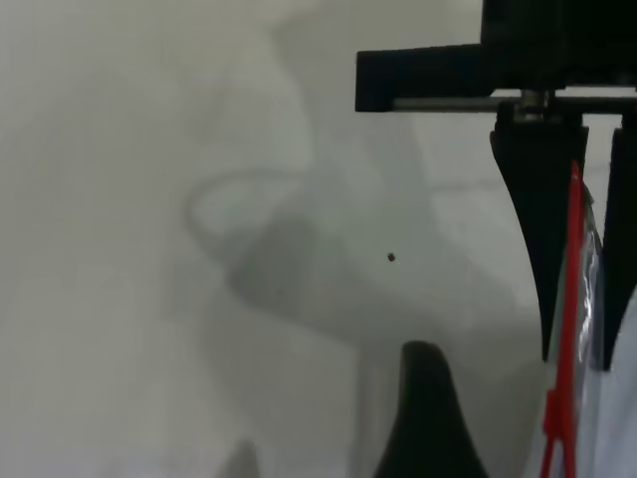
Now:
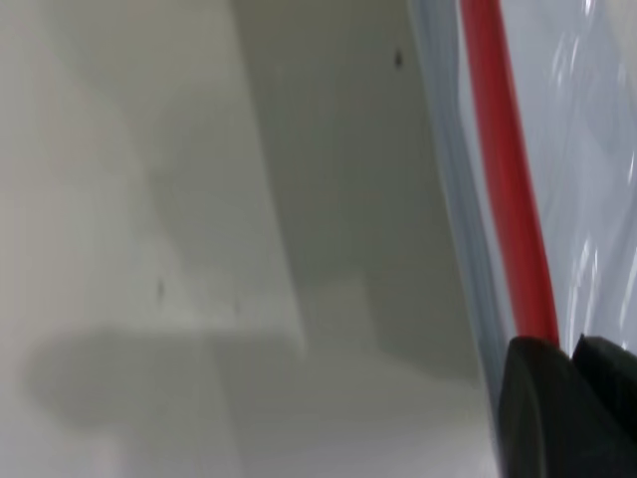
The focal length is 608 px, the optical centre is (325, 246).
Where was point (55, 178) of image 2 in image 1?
[107, 391]
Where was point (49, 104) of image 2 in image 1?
[106, 326]
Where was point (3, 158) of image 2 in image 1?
[65, 376]
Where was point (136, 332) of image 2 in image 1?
out of view
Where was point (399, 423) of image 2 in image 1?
out of view
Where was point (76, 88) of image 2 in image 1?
[129, 311]
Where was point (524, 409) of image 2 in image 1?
on the gripper
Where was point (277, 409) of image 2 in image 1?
out of view
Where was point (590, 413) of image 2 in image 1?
on the gripper
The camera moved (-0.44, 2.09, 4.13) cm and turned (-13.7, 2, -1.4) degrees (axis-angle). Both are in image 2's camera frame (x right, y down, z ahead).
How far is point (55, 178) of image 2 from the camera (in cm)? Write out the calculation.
Match in image 1: (107, 391)
Lens distortion: small
Without the rotation = (107, 391) rotated by (13.7, -2, 1.4) degrees = (87, 238)
Shift in y = 238 - 178 = 60 px
Pixels from centre = 238 - 246 = -8 px
Depth = (focal length × move down - pixels from centre × move ahead) / shift = (608 × 2.09 - (-8) × 4.13) / 60 = (1270.72 - (-33.04)) / 60 = 1303.76 / 60 = 21.7 cm
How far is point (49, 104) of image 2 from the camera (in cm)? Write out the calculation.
Match in image 1: (106, 326)
Lens distortion: small
Without the rotation = (106, 326) rotated by (13.7, -2, 1.4) degrees = (82, 174)
Shift in y = 174 - 104 = 70 px
Pixels from centre = 174 - 246 = -72 px
Depth = (focal length × move down - pixels from centre × move ahead) / shift = (608 × 2.09 - (-72) × 4.13) / 70 = (1270.72 - (-297.36)) / 70 = 1568.08 / 70 = 22.4 cm
